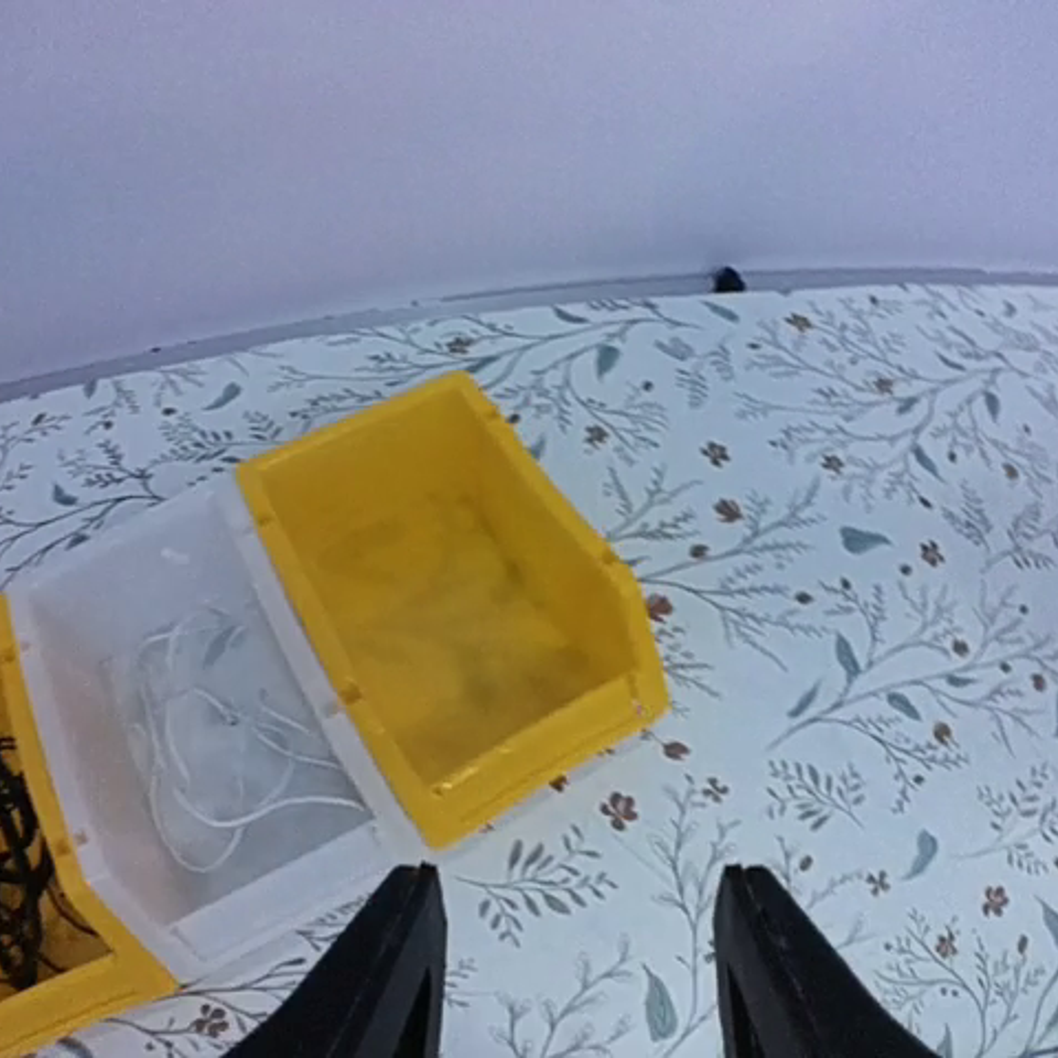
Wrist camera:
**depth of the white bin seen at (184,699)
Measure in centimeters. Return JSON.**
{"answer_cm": 32.4}

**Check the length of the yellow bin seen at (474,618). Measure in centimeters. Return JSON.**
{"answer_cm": 17.8}

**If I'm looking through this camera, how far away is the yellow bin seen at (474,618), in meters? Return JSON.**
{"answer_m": 0.362}

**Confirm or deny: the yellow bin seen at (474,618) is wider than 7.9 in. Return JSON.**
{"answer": false}

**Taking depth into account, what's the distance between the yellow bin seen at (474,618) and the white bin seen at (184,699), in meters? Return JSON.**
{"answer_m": 0.151}

